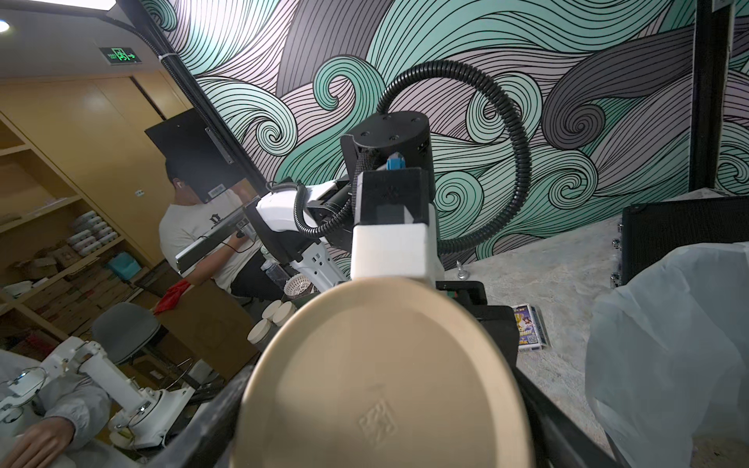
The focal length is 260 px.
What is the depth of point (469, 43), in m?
0.56
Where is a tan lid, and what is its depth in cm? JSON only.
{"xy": [383, 384], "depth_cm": 7.6}
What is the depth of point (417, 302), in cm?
8.3
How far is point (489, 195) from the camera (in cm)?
71.8
